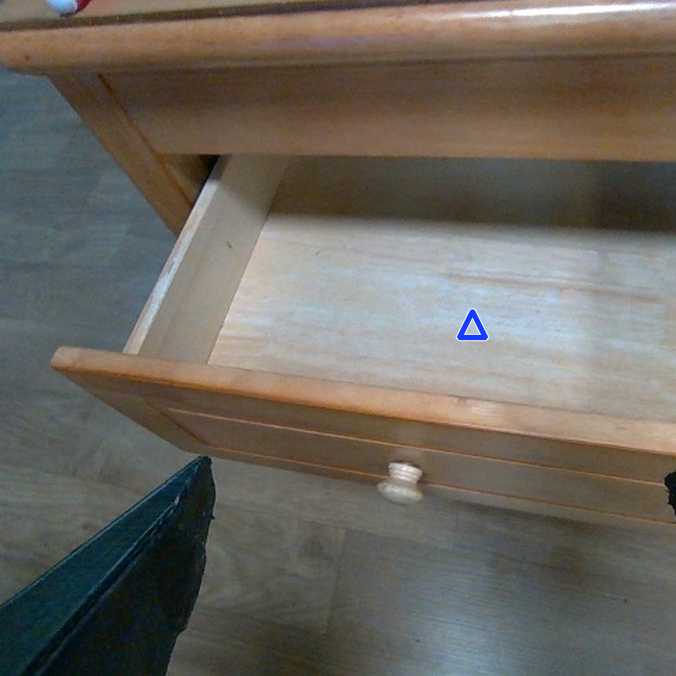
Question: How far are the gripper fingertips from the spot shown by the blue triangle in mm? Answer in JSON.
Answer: {"answer_mm": 284}

